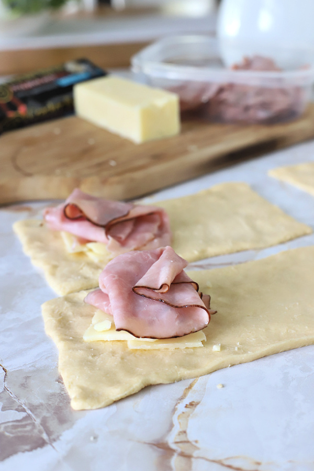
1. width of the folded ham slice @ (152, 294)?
0.058 m
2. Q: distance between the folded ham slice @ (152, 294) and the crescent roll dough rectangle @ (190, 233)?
0.106 m
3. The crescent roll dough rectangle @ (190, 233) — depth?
0.459 m
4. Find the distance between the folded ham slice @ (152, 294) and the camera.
0.359 m
